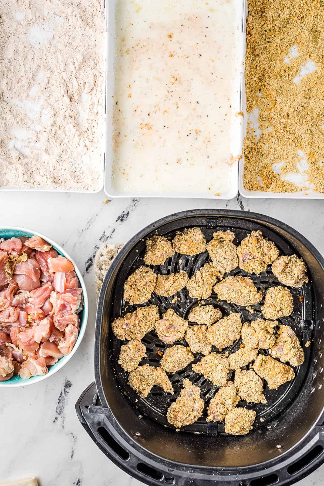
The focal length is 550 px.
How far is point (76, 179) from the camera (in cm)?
57.8
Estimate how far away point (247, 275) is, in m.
0.536
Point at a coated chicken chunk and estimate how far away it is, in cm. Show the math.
Position in the image: (186, 406)
Endpoints: (176, 427), (195, 386)
Apparent span = √((195 − 176)² + (427 − 386)²) = 45 px
Real span ≈ 4.3 cm
Distance from the camera = focal length × real span / apparent span = 550 × 4.3 / 45 = 52.6 cm
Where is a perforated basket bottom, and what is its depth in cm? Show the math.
Position in the image: (184, 308)
Endpoints: (206, 218), (215, 434)
Apparent span = √((215 − 206)² + (434 − 218)²) = 216 px
Real span ≈ 21.1 cm
Distance from the camera = focal length × real span / apparent span = 550 × 21.1 / 216 = 53.7 cm
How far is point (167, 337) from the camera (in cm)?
53.1
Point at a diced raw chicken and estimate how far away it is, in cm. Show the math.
Position in the image: (68, 339)
Endpoints: (63, 354), (74, 325)
Apparent span = √((74 − 63)² + (354 − 325)²) = 31 px
Real span ≈ 2.9 cm
Distance from the camera = focal length × real span / apparent span = 550 × 2.9 / 31 = 51.5 cm
